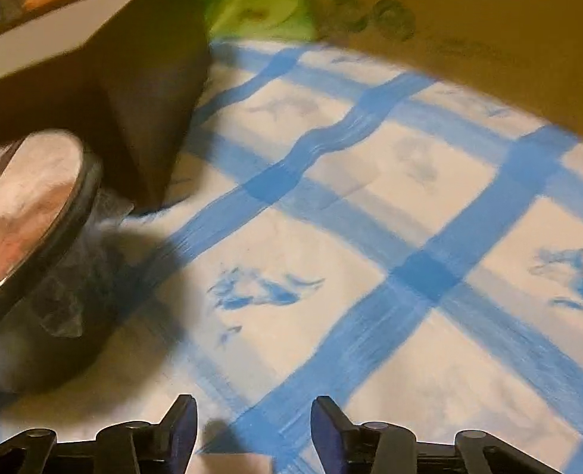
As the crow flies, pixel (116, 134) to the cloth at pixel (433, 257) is 7.0 inches.
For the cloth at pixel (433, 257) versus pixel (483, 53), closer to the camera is the cloth at pixel (433, 257).
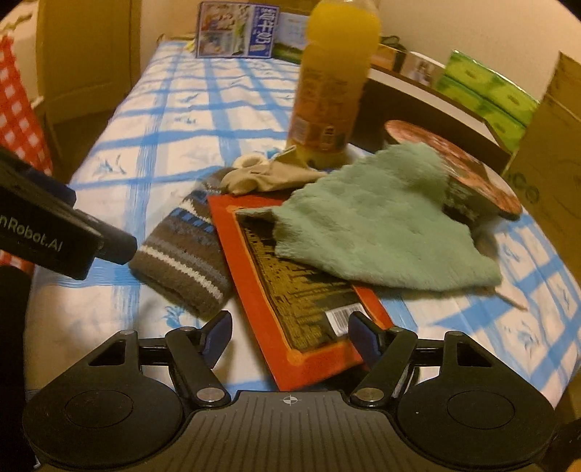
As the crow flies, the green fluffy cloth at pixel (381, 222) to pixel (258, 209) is 4.5 inches.
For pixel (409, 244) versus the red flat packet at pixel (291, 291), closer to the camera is the red flat packet at pixel (291, 291).
